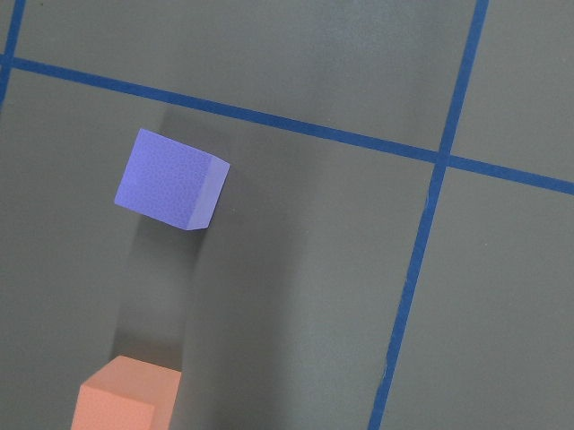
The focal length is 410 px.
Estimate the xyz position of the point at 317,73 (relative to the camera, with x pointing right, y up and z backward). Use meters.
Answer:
(0.026, 0.121, -0.359)

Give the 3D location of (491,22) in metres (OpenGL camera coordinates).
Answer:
(0.173, 0.161, -0.347)

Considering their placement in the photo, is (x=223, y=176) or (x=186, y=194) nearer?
(x=186, y=194)

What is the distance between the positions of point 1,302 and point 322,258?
0.302 metres

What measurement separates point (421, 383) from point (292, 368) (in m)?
0.114

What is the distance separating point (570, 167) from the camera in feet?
1.138

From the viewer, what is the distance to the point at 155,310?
37.5cm

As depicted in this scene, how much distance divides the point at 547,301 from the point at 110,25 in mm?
452

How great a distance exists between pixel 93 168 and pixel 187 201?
12.5cm

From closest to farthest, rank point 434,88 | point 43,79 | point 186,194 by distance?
point 186,194 < point 434,88 < point 43,79

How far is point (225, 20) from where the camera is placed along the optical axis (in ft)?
1.189

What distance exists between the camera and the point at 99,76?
1.219ft

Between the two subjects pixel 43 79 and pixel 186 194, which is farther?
pixel 43 79

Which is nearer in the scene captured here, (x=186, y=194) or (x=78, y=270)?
(x=186, y=194)

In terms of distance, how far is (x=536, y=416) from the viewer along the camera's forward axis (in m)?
0.355

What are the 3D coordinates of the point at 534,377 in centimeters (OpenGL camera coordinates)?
(21.3, -14.1, -35.4)

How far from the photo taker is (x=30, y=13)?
0.374 metres

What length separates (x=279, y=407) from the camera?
37.0cm

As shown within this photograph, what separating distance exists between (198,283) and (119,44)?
226mm

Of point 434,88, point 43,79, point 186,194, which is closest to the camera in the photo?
point 186,194

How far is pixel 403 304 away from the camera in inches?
14.19

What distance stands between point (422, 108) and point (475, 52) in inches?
2.52

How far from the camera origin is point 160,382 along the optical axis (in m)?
0.349
